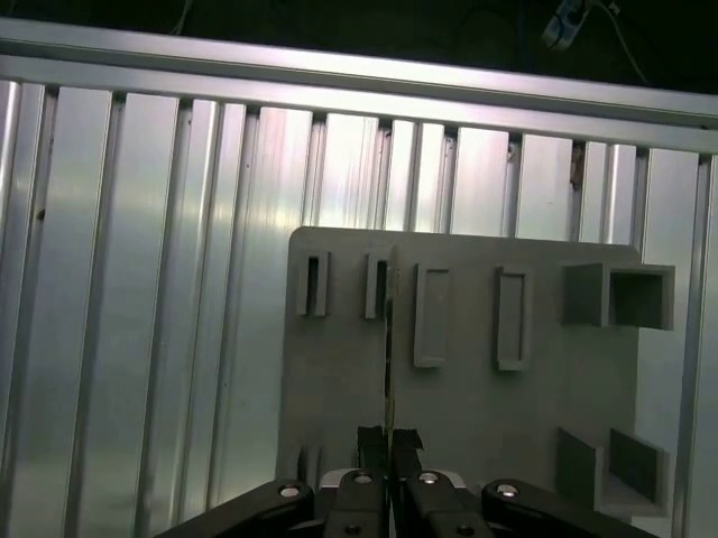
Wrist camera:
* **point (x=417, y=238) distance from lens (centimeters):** 25.8
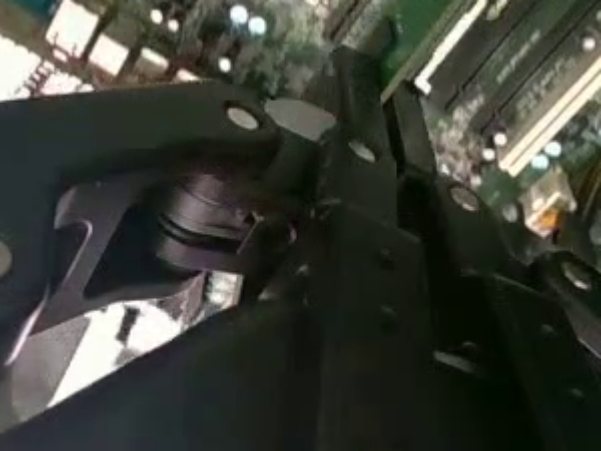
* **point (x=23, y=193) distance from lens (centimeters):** 8.4
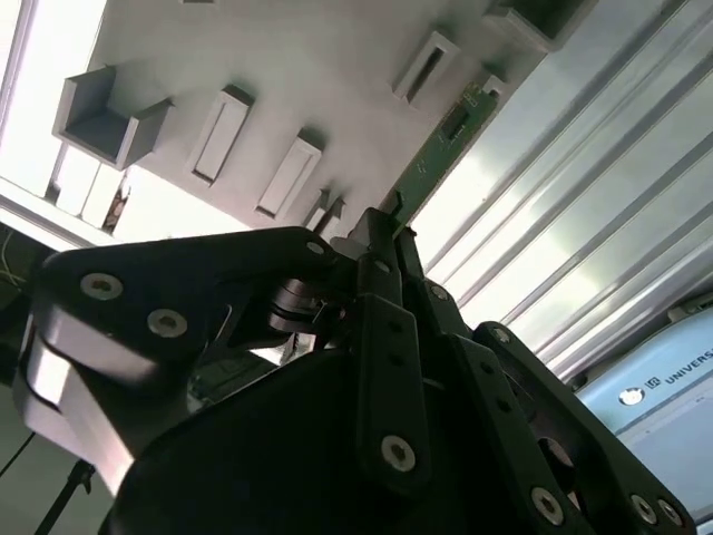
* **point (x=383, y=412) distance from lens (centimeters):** 7.1
